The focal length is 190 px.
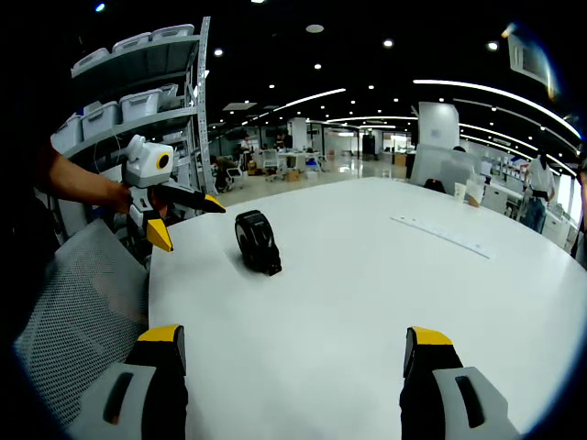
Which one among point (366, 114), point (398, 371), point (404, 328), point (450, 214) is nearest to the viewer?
point (398, 371)

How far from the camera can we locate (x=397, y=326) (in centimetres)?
18.7

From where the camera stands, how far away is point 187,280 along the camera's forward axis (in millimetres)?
282

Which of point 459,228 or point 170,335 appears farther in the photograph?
point 459,228

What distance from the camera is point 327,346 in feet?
0.577

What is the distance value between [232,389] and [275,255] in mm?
208

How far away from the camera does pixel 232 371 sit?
0.148 meters

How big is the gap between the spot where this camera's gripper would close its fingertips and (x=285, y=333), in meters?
0.086

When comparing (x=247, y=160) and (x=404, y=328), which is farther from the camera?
(x=247, y=160)

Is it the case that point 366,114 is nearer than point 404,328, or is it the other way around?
point 404,328

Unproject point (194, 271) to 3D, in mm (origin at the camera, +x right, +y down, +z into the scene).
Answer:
(-178, 67, 302)

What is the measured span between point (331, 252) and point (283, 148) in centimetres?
512.1

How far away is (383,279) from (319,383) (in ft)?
0.603

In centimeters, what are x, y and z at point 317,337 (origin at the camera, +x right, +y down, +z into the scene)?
(2.3, 11.2, 18.7)

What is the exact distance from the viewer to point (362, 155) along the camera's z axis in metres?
5.026

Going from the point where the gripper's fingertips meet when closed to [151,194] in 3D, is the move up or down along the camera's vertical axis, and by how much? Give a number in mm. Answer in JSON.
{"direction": "up", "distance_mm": 125}

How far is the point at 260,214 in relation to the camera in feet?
1.012

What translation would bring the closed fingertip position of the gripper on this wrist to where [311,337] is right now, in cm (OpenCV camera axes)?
(1.2, 5.1, 6.3)

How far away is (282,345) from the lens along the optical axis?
0.592 ft

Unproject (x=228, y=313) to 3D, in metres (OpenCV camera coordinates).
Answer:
(-0.086, 0.102, 0.220)

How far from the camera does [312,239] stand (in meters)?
0.391

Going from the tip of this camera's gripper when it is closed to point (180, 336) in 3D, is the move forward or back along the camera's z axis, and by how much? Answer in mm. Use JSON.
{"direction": "back", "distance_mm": 53}

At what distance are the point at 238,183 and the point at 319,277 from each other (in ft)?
14.486

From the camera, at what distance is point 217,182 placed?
3.694 m

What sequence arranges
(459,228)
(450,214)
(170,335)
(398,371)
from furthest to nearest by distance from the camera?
(450,214) → (459,228) → (398,371) → (170,335)

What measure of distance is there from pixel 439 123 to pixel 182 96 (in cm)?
578.7

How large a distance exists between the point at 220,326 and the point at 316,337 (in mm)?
114
